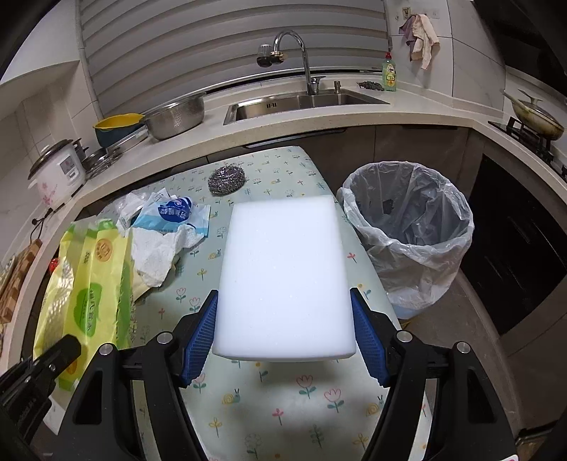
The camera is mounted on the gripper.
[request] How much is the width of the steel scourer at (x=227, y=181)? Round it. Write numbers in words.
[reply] Eight centimetres.
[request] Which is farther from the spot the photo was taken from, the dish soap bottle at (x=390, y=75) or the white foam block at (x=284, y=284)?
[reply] The dish soap bottle.
